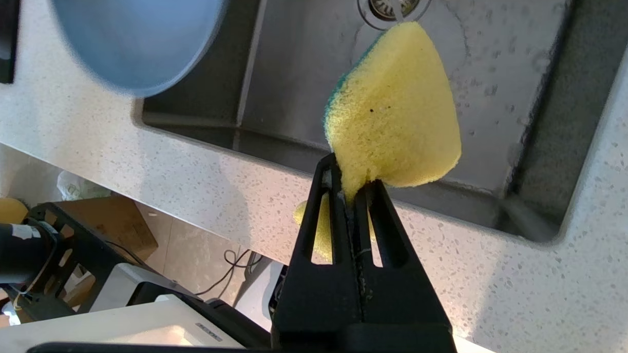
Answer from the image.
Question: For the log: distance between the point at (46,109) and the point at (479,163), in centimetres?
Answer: ~66.9 cm.

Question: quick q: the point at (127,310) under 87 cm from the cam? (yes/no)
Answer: Yes.

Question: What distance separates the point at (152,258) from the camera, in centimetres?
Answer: ~168.2 cm.

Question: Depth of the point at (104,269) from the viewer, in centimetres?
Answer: ~48.9 cm.

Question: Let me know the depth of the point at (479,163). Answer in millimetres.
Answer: ~478 mm.

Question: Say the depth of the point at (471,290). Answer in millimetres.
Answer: ~288 mm.

